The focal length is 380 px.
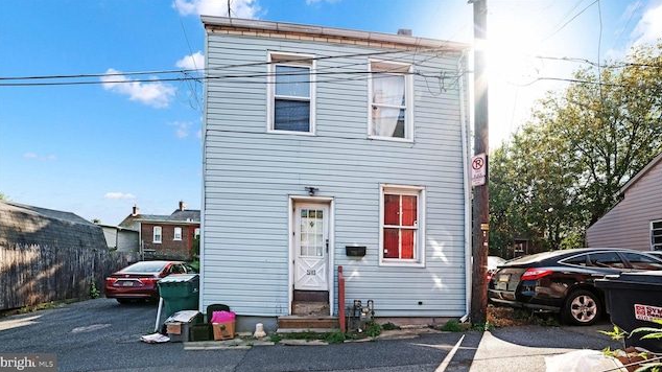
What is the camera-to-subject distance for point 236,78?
737 cm

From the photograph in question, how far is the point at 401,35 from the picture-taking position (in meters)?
8.11

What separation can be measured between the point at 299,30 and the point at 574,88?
17.9 metres

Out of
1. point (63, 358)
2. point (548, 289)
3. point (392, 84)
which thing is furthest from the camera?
point (392, 84)

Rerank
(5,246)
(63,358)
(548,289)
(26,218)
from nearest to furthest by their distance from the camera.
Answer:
(63,358) → (548,289) → (5,246) → (26,218)

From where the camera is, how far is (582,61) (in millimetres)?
8466

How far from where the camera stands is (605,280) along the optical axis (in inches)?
139

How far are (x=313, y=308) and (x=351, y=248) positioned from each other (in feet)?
4.46

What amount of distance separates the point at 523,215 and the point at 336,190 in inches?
681

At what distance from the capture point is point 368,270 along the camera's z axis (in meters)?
7.40

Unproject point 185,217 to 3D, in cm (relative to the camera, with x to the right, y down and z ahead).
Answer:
(-1304, 285, 3375)

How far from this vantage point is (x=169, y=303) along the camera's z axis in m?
7.11

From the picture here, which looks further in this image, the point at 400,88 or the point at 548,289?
the point at 400,88

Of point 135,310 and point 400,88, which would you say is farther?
point 135,310

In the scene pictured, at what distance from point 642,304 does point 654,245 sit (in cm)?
1232

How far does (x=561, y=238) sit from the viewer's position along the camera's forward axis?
21.6 m

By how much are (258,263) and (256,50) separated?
4173 millimetres

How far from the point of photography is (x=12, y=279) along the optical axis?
32.2 ft

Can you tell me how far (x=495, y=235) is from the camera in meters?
22.5

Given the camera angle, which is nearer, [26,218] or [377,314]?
[377,314]

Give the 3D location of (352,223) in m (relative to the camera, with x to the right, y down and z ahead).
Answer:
(0.42, 0.73, 7.45)

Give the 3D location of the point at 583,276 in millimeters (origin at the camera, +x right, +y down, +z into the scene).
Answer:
(4597, 1647, 6899)

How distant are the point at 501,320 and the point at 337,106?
17.5 ft
